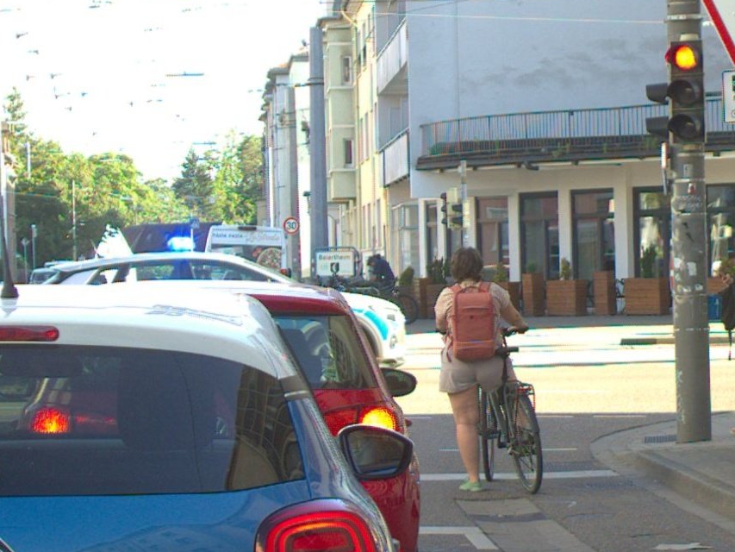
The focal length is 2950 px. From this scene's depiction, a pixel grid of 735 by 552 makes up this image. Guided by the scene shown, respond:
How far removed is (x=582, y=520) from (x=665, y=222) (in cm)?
5255

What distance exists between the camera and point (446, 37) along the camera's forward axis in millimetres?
74123

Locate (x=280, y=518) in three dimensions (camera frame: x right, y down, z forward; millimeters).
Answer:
(-172, 475, 5826)

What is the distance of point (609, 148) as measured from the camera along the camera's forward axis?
221 ft

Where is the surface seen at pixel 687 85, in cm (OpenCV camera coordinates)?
(803, -475, 7418)

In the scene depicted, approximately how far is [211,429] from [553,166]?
67833 millimetres

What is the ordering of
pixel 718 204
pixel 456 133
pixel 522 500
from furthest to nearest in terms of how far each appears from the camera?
pixel 456 133
pixel 718 204
pixel 522 500

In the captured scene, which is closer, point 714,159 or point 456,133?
point 714,159

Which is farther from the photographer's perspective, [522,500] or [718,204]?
[718,204]

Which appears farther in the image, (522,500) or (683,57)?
(683,57)

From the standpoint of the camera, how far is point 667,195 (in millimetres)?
70558

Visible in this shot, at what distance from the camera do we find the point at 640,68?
7407 centimetres

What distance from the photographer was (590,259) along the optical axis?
67873 mm

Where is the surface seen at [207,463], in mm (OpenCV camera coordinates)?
(-308, 358, 5682)

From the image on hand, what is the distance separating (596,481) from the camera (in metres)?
20.9

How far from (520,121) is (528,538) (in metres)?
56.9

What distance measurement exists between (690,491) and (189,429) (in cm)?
1441

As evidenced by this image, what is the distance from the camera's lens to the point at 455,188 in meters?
74.1

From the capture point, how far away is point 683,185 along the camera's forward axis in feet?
230

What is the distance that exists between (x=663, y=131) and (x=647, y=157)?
7389 mm

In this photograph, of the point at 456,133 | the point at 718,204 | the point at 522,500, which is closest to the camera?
the point at 522,500

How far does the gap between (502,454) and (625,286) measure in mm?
46805

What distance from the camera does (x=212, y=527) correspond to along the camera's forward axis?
5703 mm
